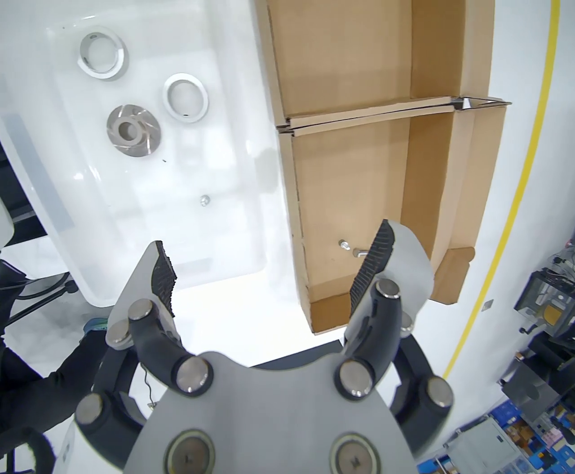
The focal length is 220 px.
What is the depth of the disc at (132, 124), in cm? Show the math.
Actual span ≈ 5.6 cm
Edge pixels: (130, 104), (137, 157)
Span in pixels = sqrt((137 - 130)^2 + (157 - 104)^2) = 53 px
Depth = focal length * actual span / span in pixels = 220 * 5.6 / 53 = 23.2 cm
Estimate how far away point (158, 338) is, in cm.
7.1
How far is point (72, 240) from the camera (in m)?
0.23
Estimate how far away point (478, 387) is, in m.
2.92
